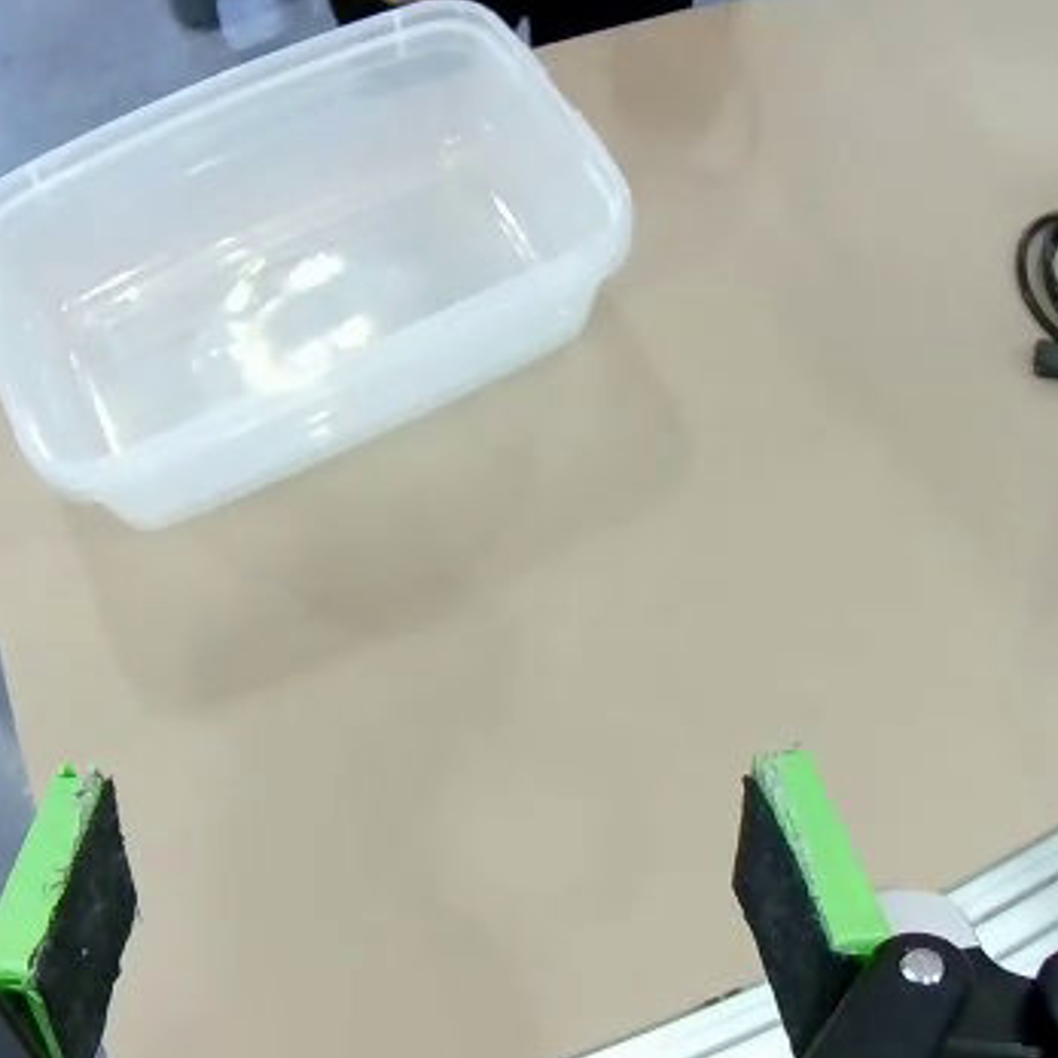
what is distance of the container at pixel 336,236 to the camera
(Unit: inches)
Approx. 26.4 in.

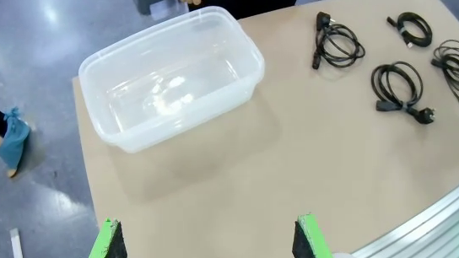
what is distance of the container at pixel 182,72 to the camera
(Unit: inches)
Approx. 26.4 in.

